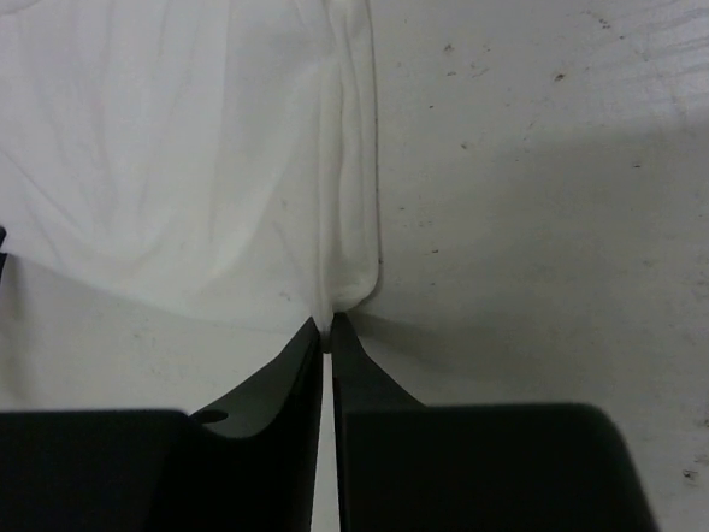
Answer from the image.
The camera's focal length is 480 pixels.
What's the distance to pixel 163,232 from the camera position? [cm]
The depth is 20.7 cm.
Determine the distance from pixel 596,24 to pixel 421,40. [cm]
That's roughly 3.9 cm.
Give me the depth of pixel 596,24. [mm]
About 93 mm.
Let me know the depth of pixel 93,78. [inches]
Close to 8.5 in.
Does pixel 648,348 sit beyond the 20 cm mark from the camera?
no
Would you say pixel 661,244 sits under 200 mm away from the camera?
yes
